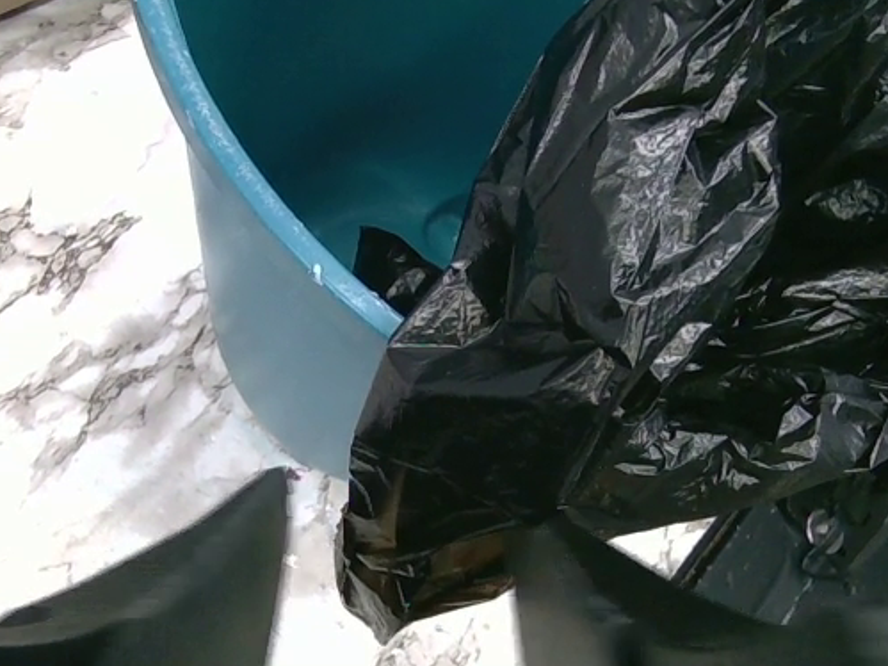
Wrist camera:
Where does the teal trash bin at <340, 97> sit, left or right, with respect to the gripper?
left

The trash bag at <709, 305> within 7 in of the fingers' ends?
yep

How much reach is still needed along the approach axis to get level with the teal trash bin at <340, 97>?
~26.7 cm

